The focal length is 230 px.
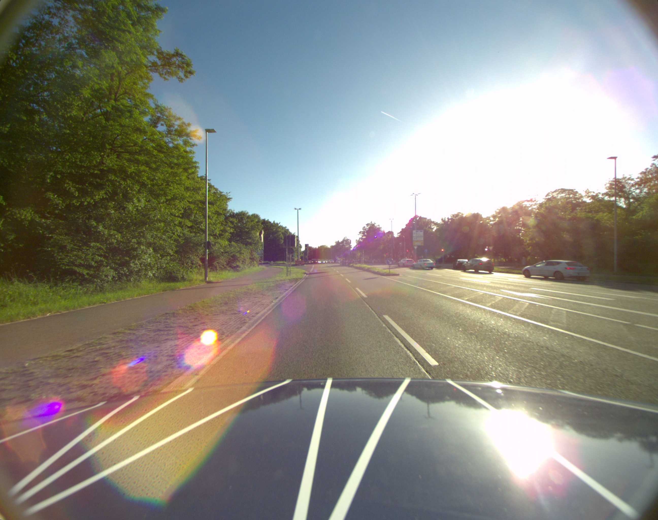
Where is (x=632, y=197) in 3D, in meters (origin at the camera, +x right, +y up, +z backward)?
(36.47, 7.84, -27.88)

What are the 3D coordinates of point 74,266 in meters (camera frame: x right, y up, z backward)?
(-9.51, -0.15, -8.59)

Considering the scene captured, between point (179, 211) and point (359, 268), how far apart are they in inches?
886

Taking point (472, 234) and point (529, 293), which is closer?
point (529, 293)

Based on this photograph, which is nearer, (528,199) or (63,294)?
(63,294)

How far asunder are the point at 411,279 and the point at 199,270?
16.1 m

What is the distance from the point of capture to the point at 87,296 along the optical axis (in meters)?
8.74

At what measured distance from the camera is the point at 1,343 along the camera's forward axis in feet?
15.4

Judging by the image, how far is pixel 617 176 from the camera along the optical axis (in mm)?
28518

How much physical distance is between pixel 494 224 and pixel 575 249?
4899 centimetres

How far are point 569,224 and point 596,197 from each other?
244 inches

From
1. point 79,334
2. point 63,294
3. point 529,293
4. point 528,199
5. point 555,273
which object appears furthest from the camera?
point 528,199

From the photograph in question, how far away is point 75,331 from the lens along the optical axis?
218 inches

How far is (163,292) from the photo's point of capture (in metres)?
10.9

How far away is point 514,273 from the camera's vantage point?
23.7 m

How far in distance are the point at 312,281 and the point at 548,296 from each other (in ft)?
42.4

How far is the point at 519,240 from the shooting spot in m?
69.3

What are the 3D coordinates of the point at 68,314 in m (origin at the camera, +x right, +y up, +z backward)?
(-7.71, -1.52, -6.81)

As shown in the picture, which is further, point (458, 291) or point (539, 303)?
point (458, 291)

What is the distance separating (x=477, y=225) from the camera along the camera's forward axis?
7435cm

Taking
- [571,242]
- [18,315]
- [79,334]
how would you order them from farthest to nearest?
[571,242] > [18,315] > [79,334]

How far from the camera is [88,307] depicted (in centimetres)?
747

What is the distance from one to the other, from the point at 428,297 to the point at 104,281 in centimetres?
1277
